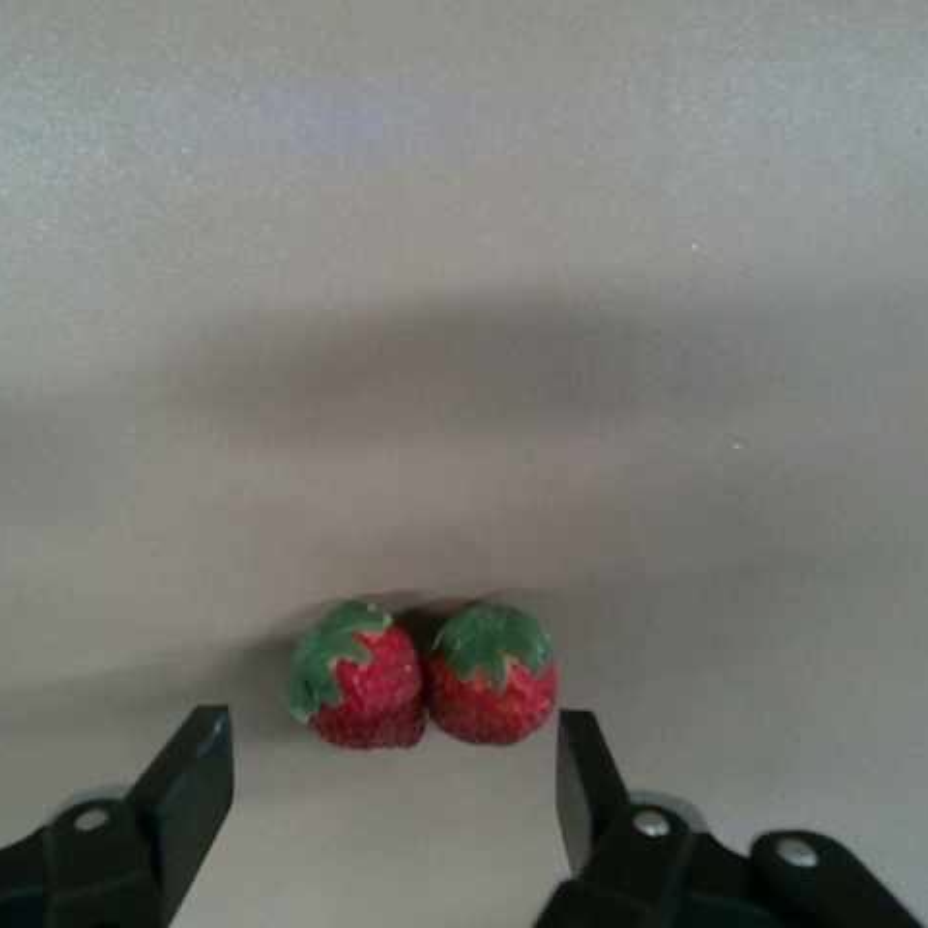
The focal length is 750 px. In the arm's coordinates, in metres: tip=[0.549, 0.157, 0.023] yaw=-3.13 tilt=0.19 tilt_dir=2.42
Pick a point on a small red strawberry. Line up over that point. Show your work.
Small red strawberry: at (490, 671)
Spot straight below the gripper: (399, 733)
Error right in the picture ~ 0.020 m
Error up in the picture ~ 0.013 m
Picture right, in the arm's axes = (cos(yaw), sin(yaw)) = (cos(-3.13), sin(-3.13)) = (-1.000, -0.012)
Picture up, in the arm's axes = (-sin(yaw), cos(yaw)) = (0.012, -1.000)
Move = error right * picture right + error up * picture up = 0.020 * (-1.000, -0.012) + 0.013 * (0.012, -1.000) = (-0.020, -0.013) m
Target = tip + move = (0.549, 0.157) + (-0.020, -0.013) = (0.529, 0.144) m
Length of the move = sqrt((-0.020)**2 + (-0.013)**2) = 0.024 m
Lined up already (within 0.02 m)? 0.024 >= 0.02, so no
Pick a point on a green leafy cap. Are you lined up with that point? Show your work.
Green leafy cap: at (490, 633)
Spot straight below the gripper: (399, 733)
Error right in the picture ~ 0.021 m
Error up in the picture ~ 0.020 m
Picture right, in the arm's axes = (cos(yaw), sin(yaw)) = (cos(-3.13), sin(-3.13)) = (-1.000, -0.012)
Picture up, in the arm's axes = (-sin(yaw), cos(yaw)) = (0.012, -1.000)
Move = error right * picture right + error up * picture up = 0.021 * (-1.000, -0.012) + 0.020 * (0.012, -1.000) = (-0.021, -0.020) m
Target = tip + move = (0.549, 0.157) + (-0.021, -0.020) = (0.528, 0.137) m
Length of the move = sqrt((-0.021)**2 + (-0.020)**2) = 0.029 m
Lined up (within 0.02 m)? 0.029 >= 0.02, so no
